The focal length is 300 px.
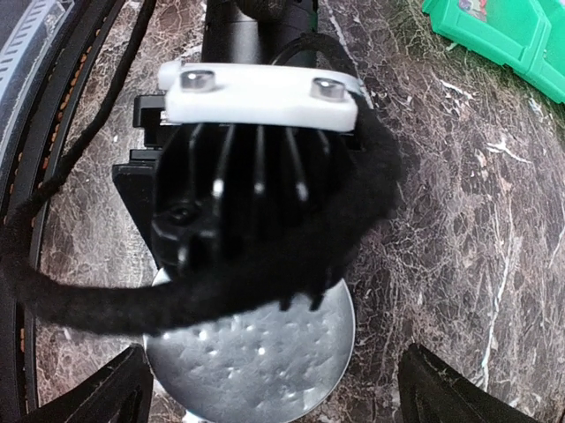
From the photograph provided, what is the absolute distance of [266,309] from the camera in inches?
4.27

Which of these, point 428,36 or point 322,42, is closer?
point 322,42

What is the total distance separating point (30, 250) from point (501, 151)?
392mm

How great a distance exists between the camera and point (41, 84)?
0.183 metres

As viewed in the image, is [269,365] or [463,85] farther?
[463,85]

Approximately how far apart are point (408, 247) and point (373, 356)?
0.250ft

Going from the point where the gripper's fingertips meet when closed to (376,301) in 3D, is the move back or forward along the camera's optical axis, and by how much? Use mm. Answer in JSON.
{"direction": "forward", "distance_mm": 86}

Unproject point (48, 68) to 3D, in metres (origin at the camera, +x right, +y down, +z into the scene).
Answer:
(-0.191, -0.122, 0.187)

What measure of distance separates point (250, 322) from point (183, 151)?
0.077 m

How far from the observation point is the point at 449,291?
0.614 ft

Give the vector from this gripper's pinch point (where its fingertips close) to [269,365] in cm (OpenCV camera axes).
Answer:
(-0.2, 0.6, 1.0)

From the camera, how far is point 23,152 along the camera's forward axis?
170 mm

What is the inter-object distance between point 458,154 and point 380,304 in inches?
5.50

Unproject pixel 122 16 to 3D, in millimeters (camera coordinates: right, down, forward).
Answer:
(-135, -175, 207)

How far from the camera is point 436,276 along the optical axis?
188mm

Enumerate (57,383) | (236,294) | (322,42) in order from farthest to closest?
1. (57,383)
2. (322,42)
3. (236,294)

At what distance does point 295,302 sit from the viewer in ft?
0.363

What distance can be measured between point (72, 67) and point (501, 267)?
1.273ft

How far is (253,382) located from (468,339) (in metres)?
0.175

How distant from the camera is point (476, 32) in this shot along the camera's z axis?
0.693 ft

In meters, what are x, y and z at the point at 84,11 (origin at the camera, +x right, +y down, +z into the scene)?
(-0.181, -0.192, 0.204)

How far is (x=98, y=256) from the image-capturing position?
16.4cm

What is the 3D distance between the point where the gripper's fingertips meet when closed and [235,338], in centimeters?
1.9

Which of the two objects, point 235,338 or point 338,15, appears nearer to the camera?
point 235,338

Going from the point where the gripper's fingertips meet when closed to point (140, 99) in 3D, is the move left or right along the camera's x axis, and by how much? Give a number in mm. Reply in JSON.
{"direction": "left", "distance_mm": 53}

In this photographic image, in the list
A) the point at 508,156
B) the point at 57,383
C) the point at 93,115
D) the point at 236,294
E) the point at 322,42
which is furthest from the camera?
the point at 508,156

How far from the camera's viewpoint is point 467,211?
20.4 centimetres
